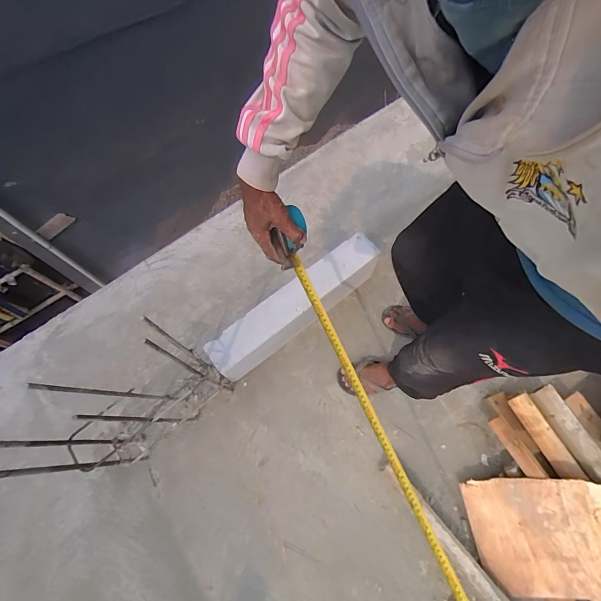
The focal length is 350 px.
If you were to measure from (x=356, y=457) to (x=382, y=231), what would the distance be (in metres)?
0.794

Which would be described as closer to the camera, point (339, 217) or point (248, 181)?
point (248, 181)

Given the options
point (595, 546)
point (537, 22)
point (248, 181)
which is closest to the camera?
point (537, 22)

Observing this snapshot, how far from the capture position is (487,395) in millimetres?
1086

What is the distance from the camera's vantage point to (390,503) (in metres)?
1.003

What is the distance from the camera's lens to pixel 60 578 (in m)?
0.986

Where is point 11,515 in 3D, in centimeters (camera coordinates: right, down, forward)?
(-87.5, 65.0, 105.7)

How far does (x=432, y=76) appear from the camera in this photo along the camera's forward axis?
0.255 meters

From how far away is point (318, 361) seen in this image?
3.825ft

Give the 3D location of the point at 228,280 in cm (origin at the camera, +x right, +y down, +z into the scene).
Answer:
(-27.5, -7.5, 132.5)

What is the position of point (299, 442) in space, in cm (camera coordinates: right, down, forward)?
(-0.3, 44.3, 109.0)

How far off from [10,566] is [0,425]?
39.5cm

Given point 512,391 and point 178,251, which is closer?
point 512,391

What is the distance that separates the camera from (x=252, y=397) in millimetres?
1132

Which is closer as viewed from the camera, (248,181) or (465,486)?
(248,181)

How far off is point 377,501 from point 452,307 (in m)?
0.706

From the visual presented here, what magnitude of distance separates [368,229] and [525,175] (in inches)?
45.05

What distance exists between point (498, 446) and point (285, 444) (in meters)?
0.637

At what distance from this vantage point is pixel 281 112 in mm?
465

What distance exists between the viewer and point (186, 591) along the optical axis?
993 mm

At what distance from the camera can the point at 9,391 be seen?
115.9 centimetres

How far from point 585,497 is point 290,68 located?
1.146 m

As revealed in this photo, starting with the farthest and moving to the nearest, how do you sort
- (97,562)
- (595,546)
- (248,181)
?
(97,562) → (595,546) → (248,181)
